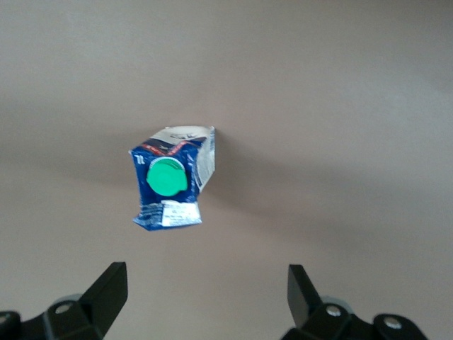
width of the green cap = 0.034 metres.
